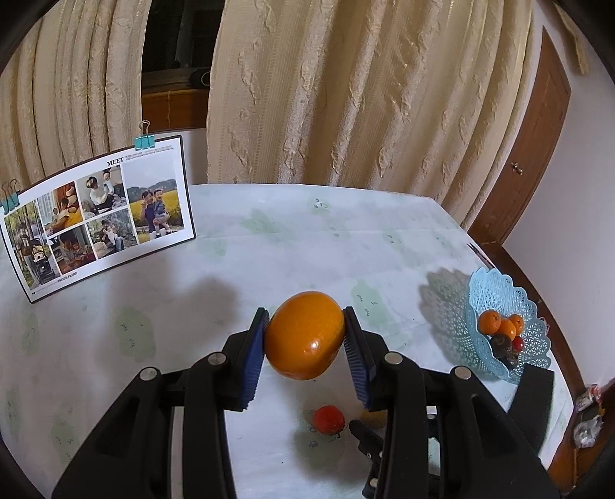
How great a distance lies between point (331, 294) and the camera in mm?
284

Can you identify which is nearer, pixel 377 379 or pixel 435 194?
pixel 377 379

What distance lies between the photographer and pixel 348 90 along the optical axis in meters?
0.454

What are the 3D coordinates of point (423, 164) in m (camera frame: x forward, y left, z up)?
(0.728, -0.420, 0.318)

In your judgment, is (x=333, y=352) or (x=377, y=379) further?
(x=333, y=352)

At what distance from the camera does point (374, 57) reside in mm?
473

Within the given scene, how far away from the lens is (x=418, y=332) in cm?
26.3

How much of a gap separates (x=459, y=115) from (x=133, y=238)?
3.240ft

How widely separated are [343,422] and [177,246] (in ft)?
0.938

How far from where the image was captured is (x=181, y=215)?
0.279 meters

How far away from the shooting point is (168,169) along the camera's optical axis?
0.799ft

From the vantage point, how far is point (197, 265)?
0.901 ft

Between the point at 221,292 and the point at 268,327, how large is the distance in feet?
0.562

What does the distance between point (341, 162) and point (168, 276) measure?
51.0cm

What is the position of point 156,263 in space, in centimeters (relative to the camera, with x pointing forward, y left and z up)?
(26.0, 19.1, -1.2)

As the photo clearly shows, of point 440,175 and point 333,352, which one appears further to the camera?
point 440,175

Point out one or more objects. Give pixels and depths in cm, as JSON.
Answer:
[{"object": "bench", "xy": [300, 238], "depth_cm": 34.9}]

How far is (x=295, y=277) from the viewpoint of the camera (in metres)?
0.292
